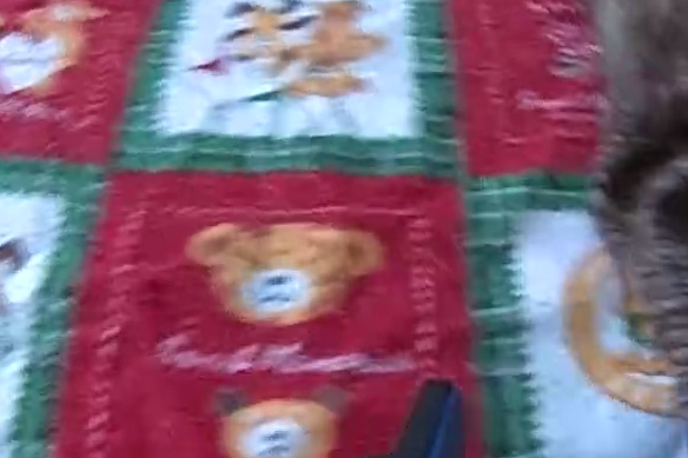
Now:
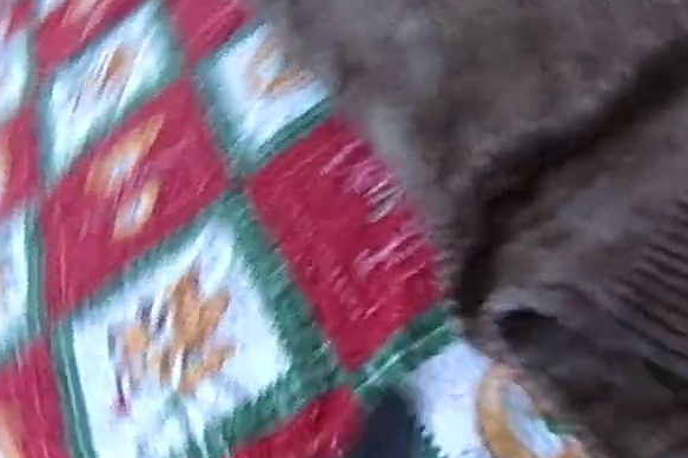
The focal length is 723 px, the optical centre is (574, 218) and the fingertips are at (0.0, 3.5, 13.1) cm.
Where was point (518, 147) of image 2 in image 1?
out of view
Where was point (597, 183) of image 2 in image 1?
out of view
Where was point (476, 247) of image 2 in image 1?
[646, 150]
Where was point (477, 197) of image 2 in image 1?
[671, 113]
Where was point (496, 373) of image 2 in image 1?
[602, 259]
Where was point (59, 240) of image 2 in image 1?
out of view
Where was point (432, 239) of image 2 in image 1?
[612, 120]
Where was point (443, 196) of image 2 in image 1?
[644, 91]
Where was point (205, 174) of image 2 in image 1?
out of view
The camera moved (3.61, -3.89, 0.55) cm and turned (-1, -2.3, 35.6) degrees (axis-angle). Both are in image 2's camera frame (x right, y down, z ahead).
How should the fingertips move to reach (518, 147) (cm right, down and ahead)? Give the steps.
Match in image 1: out of view, so can't triangulate
Depth ≈ 19.8 cm
Right of the camera = (x - centre x) · depth / focal length = (518 - 574) · 19.8 / 723 = -1.5 cm
Down from the camera = (y - centre y) · depth / focal length = (147 - 218) · 19.8 / 723 = -1.9 cm
From the fingertips = (right, down, depth) - fingertips = (-1.5, -1.9, 19.8) - (0.0, 3.5, 13.1) = (-1.5, -5.4, 6.7) cm
Between the fingers? no
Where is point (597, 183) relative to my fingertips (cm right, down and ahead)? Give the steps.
Match in image 1: out of view, so can't triangulate
Depth ≈ 19.3 cm
Right of the camera = (x - centre x) · depth / focal length = (597 - 574) · 19.3 / 723 = 0.6 cm
Down from the camera = (y - centre y) · depth / focal length = (183 - 218) · 19.3 / 723 = -0.9 cm
From the fingertips = (right, down, depth) - fingertips = (0.6, -0.9, 19.3) - (0.0, 3.5, 13.1) = (0.6, -4.4, 6.2) cm
Between the fingers? no
